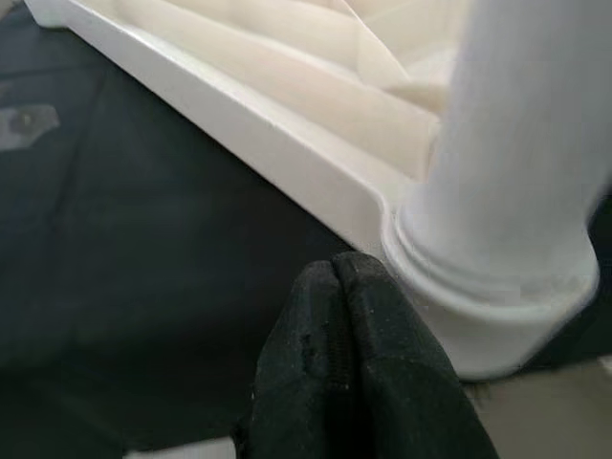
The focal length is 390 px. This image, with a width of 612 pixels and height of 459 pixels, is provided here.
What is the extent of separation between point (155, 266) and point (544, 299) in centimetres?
17.0

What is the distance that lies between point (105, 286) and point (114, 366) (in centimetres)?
3.9

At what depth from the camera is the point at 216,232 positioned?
8.33 inches

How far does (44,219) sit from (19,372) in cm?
9.1

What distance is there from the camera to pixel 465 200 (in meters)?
0.092

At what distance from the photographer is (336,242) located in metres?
0.201

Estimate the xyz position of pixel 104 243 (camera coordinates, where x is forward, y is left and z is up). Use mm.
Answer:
(211, 111, -8)

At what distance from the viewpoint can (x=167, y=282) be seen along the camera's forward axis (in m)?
0.191

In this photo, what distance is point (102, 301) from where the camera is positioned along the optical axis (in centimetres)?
18.6

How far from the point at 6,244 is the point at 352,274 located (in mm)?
225

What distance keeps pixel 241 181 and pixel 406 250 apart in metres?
0.153

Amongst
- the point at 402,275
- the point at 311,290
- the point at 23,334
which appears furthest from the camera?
the point at 23,334

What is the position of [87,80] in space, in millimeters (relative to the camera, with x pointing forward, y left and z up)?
(344, 197, 131)

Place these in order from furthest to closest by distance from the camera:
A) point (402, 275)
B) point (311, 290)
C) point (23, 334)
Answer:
point (23, 334)
point (402, 275)
point (311, 290)

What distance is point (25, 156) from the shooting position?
0.273 metres

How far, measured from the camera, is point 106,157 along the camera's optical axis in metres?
0.268

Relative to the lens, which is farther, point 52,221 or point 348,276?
point 52,221

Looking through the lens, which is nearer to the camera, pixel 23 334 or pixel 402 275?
pixel 402 275

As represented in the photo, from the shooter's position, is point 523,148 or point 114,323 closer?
point 523,148

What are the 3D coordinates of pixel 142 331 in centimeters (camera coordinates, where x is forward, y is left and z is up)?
(17.6, 7.5, -4.7)

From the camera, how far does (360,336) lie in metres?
0.064

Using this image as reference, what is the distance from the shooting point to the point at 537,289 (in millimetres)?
98

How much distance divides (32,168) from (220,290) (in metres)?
0.180
